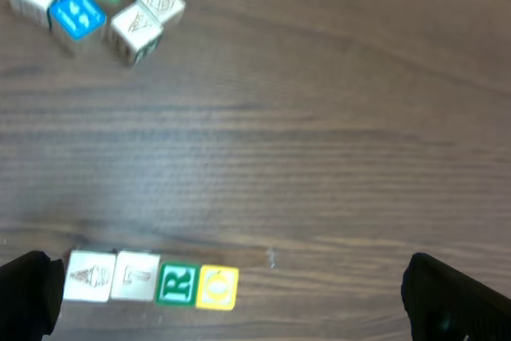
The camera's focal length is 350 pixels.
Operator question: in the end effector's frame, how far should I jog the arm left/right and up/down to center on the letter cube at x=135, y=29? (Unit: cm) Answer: To center the letter cube at x=135, y=29 on the tool axis, the gripper moves 6.5 cm to the left and 4.0 cm up.
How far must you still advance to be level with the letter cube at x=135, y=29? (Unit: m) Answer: Moving straight along its axis, the tool tip reaches the level of the letter cube at x=135, y=29 after 0.210 m.
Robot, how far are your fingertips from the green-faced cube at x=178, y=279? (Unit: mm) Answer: The separation between the fingertips and the green-faced cube at x=178, y=279 measures 163 mm.
